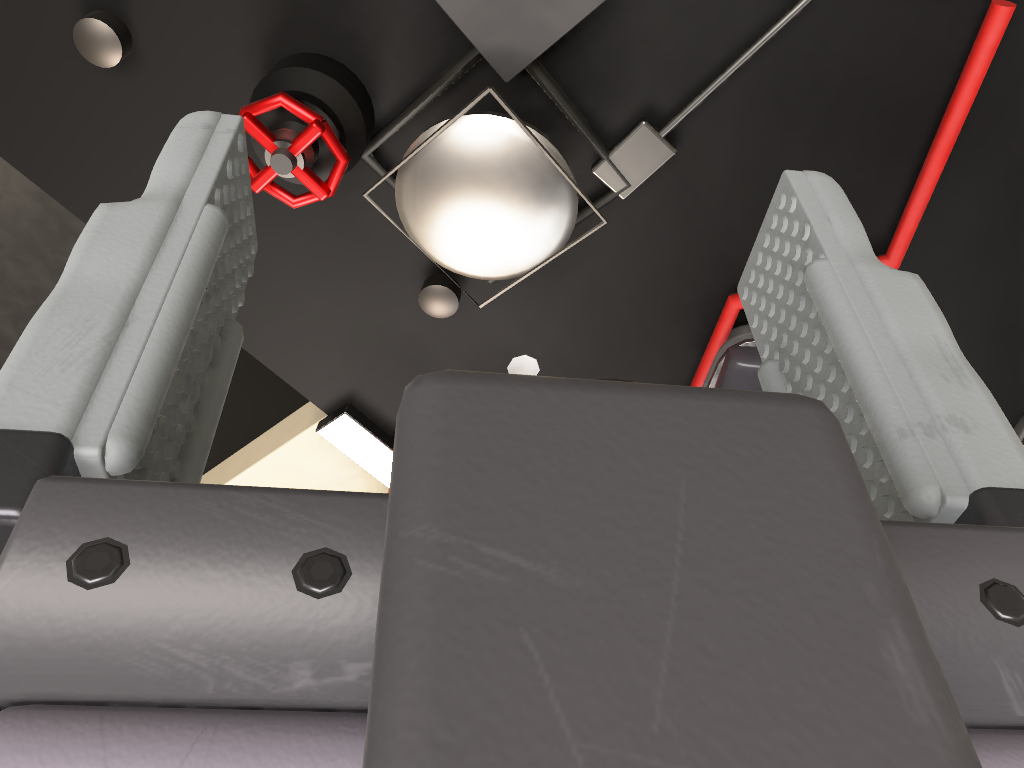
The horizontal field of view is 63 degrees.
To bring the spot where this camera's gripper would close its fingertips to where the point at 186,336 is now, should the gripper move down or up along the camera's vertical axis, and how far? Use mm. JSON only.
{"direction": "down", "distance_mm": 27}

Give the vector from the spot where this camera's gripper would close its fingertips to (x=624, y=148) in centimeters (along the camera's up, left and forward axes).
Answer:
(14.6, -8.5, 47.3)

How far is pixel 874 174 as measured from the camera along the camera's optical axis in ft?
2.074

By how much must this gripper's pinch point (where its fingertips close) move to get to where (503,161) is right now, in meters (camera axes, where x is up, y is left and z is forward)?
(0.124, 0.006, 0.428)

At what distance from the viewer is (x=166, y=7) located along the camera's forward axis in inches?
23.89

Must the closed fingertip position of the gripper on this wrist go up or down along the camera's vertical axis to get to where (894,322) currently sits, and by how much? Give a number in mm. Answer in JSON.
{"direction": "down", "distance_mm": 24}

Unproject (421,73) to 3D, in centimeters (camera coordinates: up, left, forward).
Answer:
(23.1, 6.7, 61.8)

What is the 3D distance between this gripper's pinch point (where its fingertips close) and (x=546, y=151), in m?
0.437

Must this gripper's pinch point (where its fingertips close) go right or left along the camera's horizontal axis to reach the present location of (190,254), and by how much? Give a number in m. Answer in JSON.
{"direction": "left", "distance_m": 0.044}

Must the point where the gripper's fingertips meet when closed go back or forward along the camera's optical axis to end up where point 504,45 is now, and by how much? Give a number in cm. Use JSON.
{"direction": "forward", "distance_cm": 41.1}

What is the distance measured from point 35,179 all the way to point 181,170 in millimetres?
707

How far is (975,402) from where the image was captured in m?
0.109

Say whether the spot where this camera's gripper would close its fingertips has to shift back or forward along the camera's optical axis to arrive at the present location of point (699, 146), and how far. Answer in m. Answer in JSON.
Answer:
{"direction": "forward", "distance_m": 0.478}

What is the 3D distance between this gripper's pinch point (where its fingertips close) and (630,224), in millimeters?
545

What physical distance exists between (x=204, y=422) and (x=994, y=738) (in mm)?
102

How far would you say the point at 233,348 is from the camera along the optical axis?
0.438ft

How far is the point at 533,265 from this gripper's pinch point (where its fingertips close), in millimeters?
486

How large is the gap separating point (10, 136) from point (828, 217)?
0.747 metres

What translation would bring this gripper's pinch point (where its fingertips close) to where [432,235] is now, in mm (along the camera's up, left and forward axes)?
(80, 60, 474)

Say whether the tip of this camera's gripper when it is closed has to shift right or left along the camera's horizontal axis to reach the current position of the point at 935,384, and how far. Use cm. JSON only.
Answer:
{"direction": "right", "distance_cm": 5.6}
